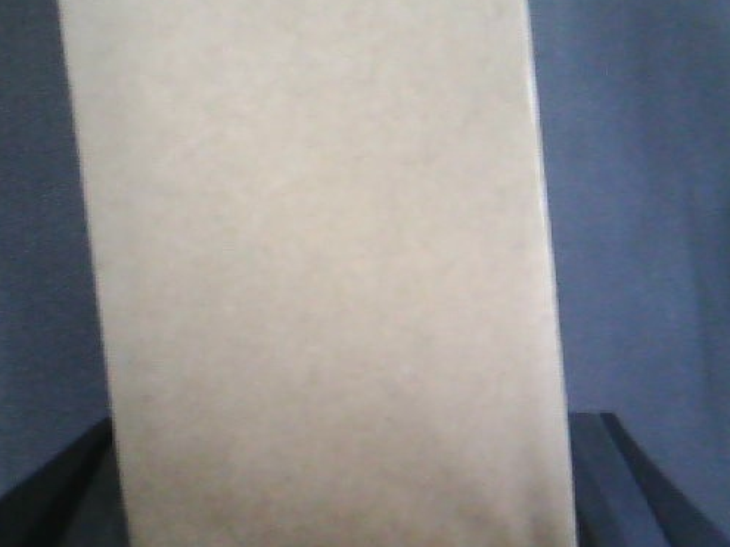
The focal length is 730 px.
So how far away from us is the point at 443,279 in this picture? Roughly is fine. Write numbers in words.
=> Eight centimetres.
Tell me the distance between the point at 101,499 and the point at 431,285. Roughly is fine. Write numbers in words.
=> Five centimetres.
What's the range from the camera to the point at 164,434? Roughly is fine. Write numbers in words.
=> Eight centimetres.
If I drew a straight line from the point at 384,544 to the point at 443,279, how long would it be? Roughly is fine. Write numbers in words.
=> Three centimetres.
